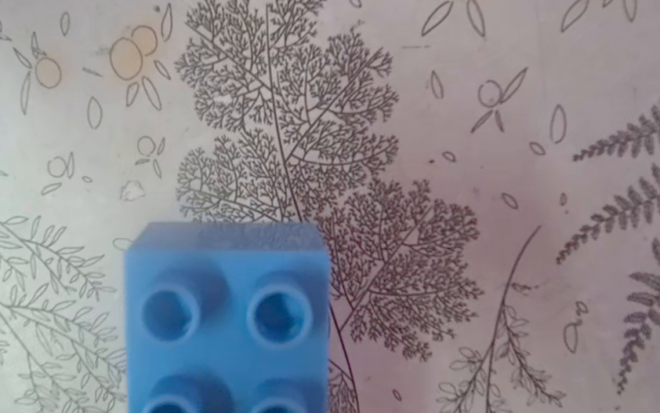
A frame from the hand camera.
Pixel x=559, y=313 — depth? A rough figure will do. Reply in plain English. Pixel x=559, y=313 sits about 17 centimeters away.
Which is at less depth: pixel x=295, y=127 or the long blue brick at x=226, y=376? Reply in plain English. The long blue brick at x=226, y=376 is closest.
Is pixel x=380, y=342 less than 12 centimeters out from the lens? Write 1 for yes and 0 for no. 0
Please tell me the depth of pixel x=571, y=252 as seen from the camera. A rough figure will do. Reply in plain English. The camera is 17 centimeters from pixel x=571, y=252.
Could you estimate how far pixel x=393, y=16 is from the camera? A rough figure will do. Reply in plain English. Approximately 15 centimeters.
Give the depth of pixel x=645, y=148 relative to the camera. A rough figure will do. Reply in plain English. 16 centimeters, roughly.
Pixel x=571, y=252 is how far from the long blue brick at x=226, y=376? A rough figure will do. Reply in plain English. Best guess: 12 centimeters.
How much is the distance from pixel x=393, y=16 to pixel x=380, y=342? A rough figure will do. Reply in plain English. I get 9 centimeters.
